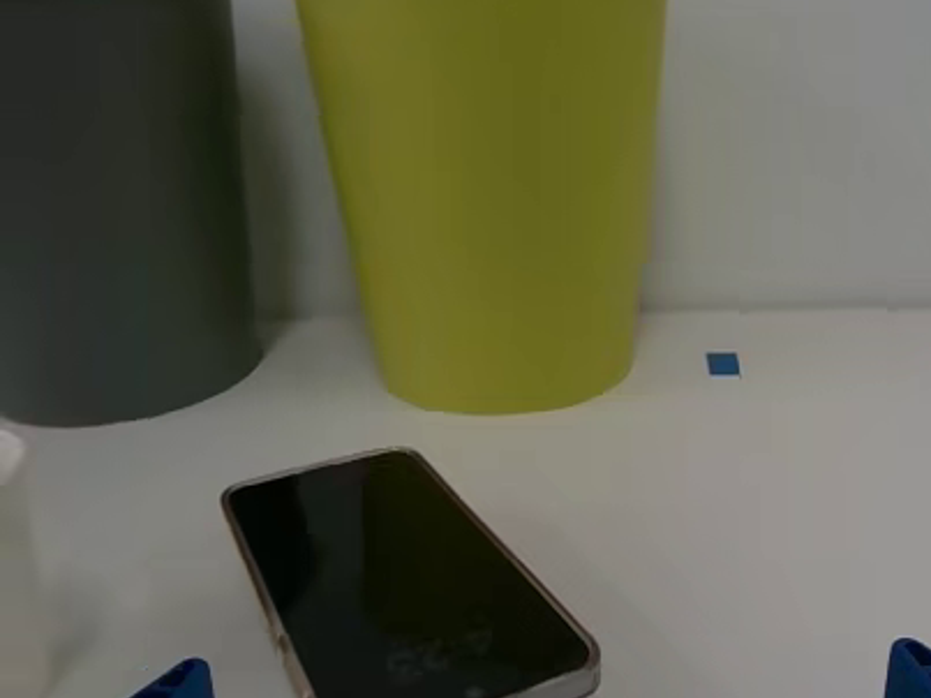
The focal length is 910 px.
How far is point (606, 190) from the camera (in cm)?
46.1
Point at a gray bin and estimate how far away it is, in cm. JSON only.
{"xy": [125, 255], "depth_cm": 47.0}
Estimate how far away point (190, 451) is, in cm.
46.8
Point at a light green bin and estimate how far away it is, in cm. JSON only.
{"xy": [495, 162], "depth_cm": 43.2}
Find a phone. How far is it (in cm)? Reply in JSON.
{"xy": [393, 620], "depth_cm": 27.0}
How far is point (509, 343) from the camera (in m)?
0.479
